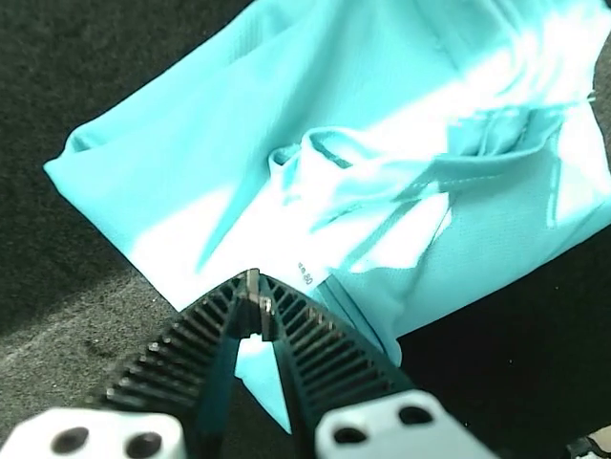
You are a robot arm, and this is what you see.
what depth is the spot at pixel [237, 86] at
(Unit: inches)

5.6 inches

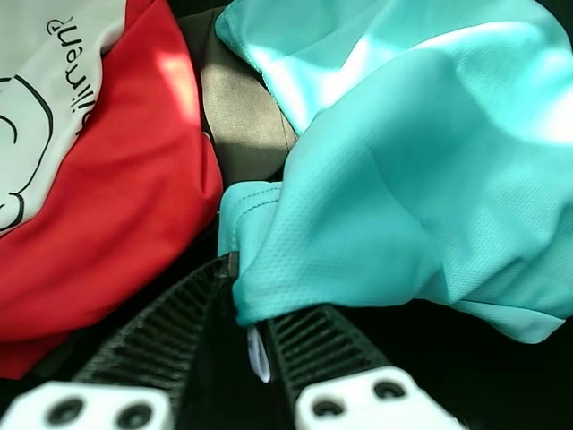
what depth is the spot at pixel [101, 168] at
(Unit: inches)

9.7 inches

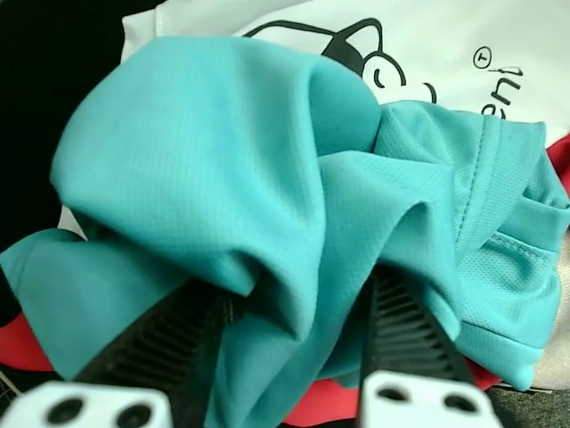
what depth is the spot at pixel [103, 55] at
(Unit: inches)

9.0 inches

